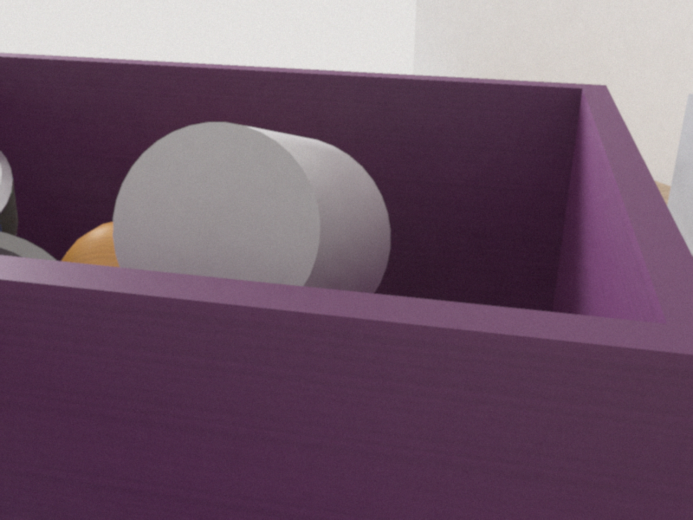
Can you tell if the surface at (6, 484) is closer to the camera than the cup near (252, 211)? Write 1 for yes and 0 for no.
1
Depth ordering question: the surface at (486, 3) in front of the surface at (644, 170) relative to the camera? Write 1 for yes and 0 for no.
0
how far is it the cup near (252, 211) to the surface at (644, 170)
12.3 centimeters
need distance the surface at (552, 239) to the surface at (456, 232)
4.8 centimeters
